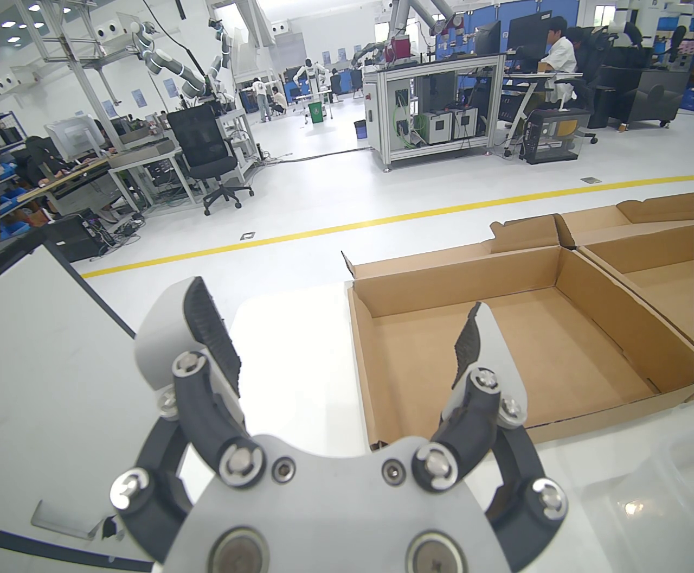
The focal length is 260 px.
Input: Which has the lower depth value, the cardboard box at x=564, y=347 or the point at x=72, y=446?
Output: The cardboard box at x=564, y=347.
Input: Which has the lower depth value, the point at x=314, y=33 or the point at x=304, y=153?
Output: The point at x=304, y=153.
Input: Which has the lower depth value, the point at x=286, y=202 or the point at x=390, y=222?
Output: The point at x=390, y=222.
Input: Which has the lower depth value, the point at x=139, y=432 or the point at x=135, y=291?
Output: The point at x=139, y=432.
